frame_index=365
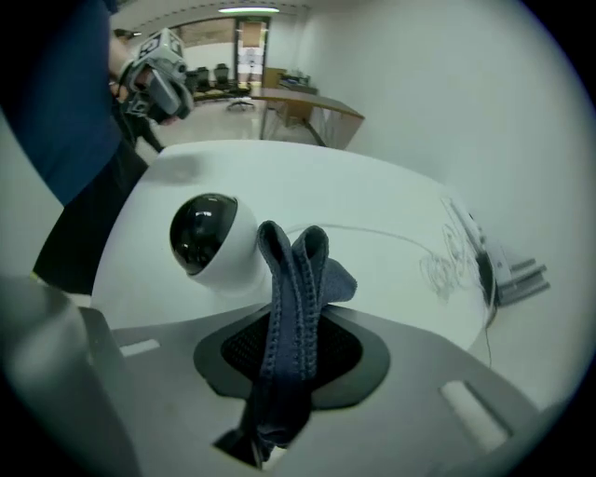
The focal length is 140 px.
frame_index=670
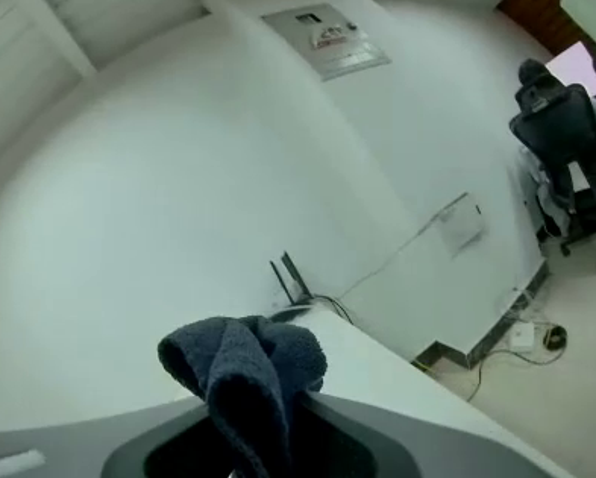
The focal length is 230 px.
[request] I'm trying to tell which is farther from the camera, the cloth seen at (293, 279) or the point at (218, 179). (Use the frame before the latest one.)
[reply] The point at (218, 179), it's more distant.
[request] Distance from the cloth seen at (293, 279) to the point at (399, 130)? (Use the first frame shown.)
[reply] Looks like 1.244 metres.
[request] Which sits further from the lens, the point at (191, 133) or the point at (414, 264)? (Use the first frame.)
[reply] That would be the point at (191, 133).
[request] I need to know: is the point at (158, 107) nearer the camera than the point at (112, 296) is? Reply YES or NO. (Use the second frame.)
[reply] NO
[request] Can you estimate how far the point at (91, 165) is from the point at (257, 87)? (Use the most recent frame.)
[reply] roughly 1.010 metres
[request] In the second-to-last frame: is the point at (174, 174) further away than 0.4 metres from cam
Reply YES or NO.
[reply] NO
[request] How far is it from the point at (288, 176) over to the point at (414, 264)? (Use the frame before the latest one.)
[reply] Somewhere around 0.309 metres.
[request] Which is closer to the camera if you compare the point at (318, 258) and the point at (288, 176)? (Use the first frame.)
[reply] the point at (318, 258)
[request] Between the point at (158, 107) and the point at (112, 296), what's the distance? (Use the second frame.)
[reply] Approximately 1.063 metres.
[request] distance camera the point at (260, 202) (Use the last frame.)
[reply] Roughly 1.094 metres from the viewpoint.
